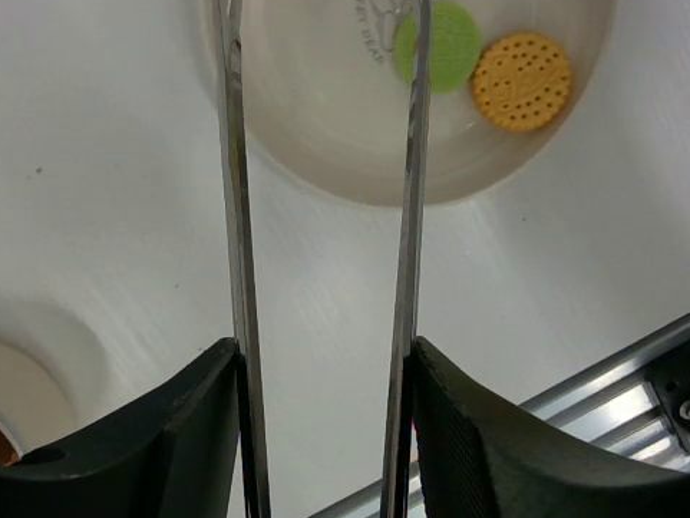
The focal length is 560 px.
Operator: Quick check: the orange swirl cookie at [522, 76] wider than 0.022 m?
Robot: Yep
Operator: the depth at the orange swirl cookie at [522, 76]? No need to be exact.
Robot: 0.28 m
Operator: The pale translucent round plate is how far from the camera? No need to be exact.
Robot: 0.29 m
